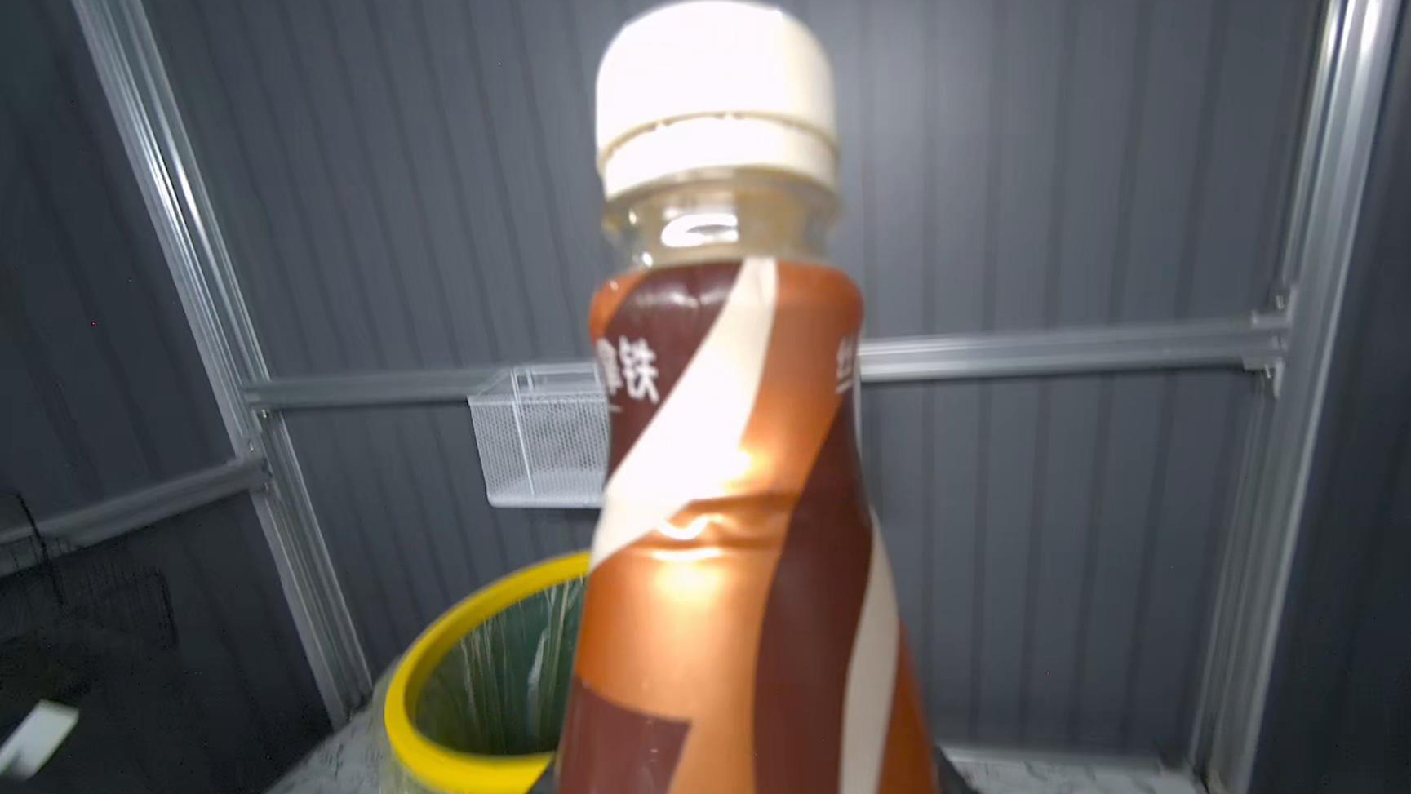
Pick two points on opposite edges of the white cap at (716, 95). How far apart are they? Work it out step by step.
Physical size ≈ 3.0 cm
Endpoints: (597, 100), (832, 91)
Apparent size = √((832 - 597)² + (100 - 91)²) = 235 px
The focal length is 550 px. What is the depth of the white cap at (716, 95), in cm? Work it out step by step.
Distance = focal length × physical size / apparent size = 550 × 3.0 / 235 = 7.0 cm
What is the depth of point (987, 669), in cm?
66.3
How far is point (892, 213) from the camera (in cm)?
52.7
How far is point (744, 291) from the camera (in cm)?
6.3
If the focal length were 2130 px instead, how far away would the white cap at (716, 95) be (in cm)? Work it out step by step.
Distance = focal length × physical size / apparent size = 2130 × 3.0 / 235 = 27.2 cm
